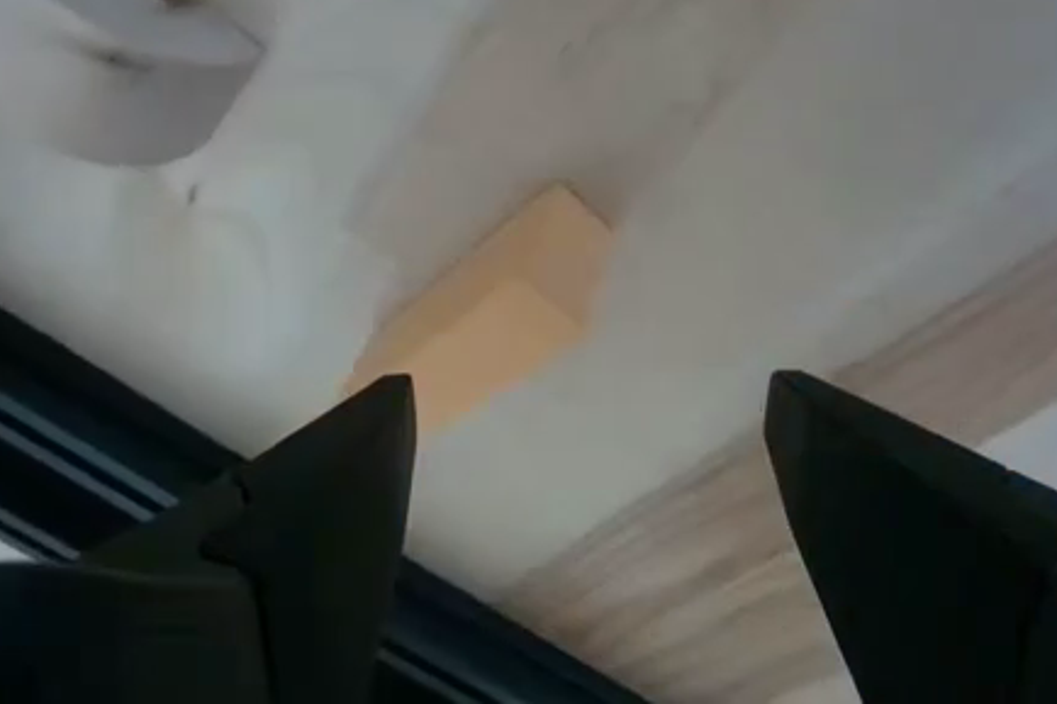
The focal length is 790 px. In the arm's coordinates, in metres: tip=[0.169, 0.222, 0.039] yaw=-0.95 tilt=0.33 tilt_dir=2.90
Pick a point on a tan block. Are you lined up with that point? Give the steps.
Tan block: at (500, 315)
Where the gripper would land: (635, 241)
Gap right in the image ≈ -0.018 m
Gap up in the image ≈ 0.001 m
Image right, in the arm's axes = (cos(yaw), sin(yaw)) = (cos(-0.95), sin(-0.95)) = (0.582, -0.813)
Image up, in the arm's axes = (-sin(yaw), cos(yaw)) = (0.813, 0.582)
Move = gap right * image right + gap up * image up = -0.018 * (0.582, -0.813) + 0.001 * (0.813, 0.582) = (-0.010, 0.015) m
Goal = tip + move = (0.169, 0.222) + (-0.010, 0.015) = (0.159, 0.237) m
Length of the move = sqrt((-0.010)^2 + 0.015^2) = 0.018 m
Lined up (within 0.02 m)? 0.018 < 0.02, so yes
